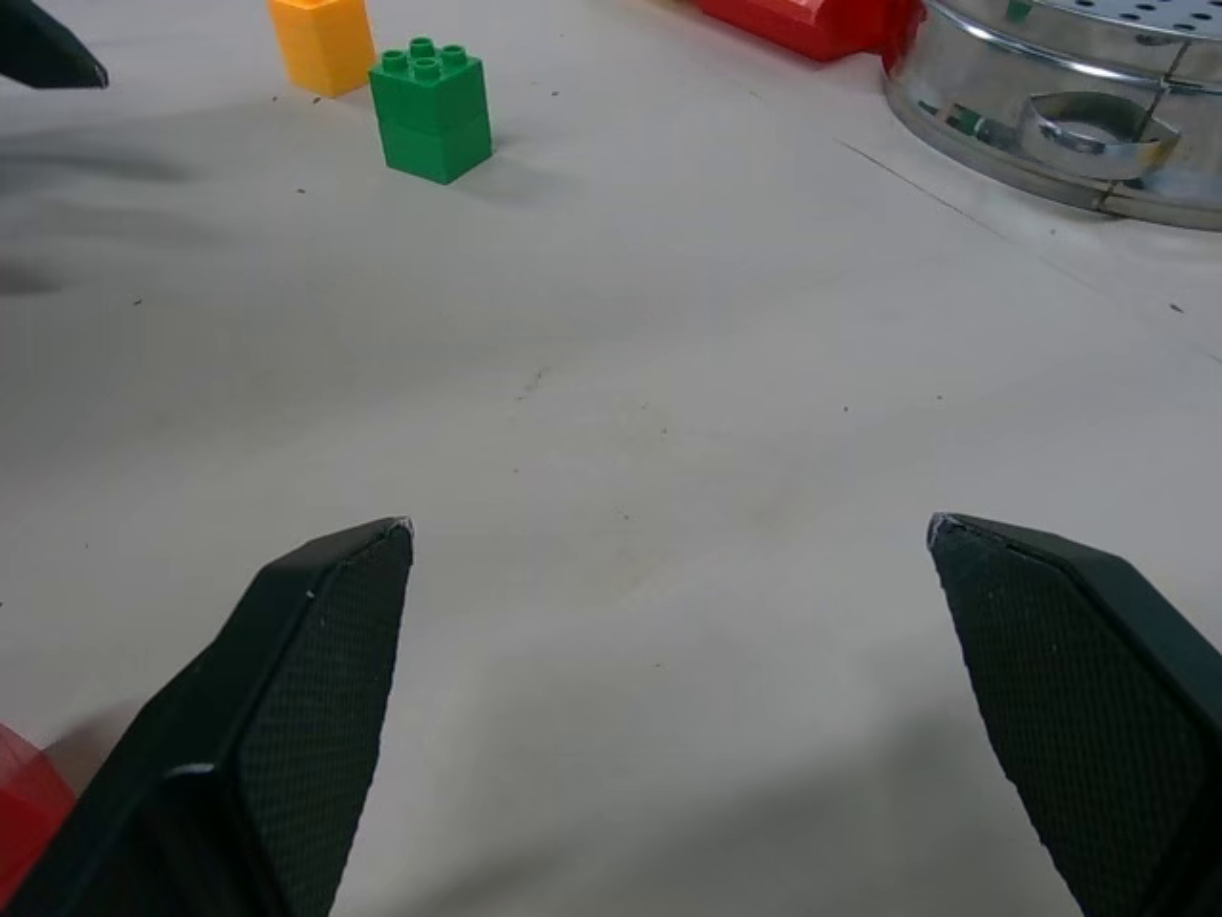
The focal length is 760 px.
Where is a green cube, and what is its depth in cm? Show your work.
Position in the image: (430, 115)
Opposite edges: (377, 117), (487, 104)
Size in pixels = √((487 − 377)² + (117 − 104)²) = 111 px
Actual size ≈ 4.2 cm
Depth = focal length × actual size ÷ size in pixels = 760 × 4.2 ÷ 111 = 28.8 cm
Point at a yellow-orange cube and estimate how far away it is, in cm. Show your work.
Position in the image: (321, 41)
Opposite edges: (279, 48), (375, 48)
Size in pixels = 375 − 279 = 96 px
Actual size ≈ 4.2 cm
Depth = focal length × actual size ÷ size in pixels = 760 × 4.2 ÷ 96 = 33.2 cm
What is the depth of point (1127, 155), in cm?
29.3
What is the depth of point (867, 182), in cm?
31.5
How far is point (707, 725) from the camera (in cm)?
14.2
